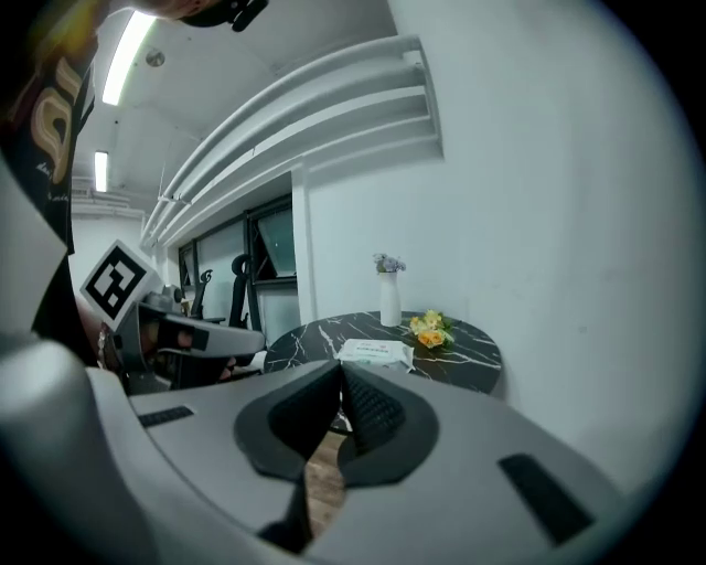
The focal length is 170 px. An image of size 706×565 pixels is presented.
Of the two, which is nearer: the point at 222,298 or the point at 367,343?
the point at 367,343

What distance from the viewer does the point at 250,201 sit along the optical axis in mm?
1500

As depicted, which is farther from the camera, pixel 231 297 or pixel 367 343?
pixel 231 297

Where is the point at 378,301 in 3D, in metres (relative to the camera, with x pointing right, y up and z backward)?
(0.206, -0.130, -1.006)

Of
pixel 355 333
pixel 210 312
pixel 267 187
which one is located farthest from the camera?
pixel 210 312

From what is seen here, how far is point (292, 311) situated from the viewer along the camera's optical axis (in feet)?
5.467

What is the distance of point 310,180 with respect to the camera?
111.6 cm

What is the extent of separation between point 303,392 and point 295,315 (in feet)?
5.546

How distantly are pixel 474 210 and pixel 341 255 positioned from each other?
0.775 metres

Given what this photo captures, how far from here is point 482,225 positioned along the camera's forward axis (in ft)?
1.642

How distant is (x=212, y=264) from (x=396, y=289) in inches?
107.94

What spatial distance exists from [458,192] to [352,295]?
85.5cm

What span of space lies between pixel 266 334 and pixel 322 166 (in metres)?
1.865

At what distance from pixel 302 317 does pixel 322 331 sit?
50.7 cm

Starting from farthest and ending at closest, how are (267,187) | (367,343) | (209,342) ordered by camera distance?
(267,187)
(367,343)
(209,342)

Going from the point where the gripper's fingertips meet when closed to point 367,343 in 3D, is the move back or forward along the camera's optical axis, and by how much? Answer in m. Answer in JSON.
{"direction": "forward", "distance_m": 0.341}

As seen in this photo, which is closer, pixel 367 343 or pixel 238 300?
pixel 367 343

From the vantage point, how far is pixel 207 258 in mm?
2223

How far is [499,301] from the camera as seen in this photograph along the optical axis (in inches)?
16.55

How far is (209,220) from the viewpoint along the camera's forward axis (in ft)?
5.640

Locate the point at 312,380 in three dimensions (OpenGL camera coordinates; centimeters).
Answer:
(-1.8, -5.4, -8.1)

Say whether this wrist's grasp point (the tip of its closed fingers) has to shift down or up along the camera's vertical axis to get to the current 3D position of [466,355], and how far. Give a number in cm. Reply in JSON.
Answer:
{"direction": "down", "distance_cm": 15.8}

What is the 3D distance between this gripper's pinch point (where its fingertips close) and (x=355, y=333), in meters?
0.584

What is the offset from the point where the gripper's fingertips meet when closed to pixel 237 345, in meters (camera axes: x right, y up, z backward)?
(-0.101, -0.012, -0.037)

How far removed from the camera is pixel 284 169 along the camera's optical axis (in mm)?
1149

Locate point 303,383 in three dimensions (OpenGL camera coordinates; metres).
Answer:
(-0.021, -0.053, -0.076)

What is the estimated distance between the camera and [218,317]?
2.177 m
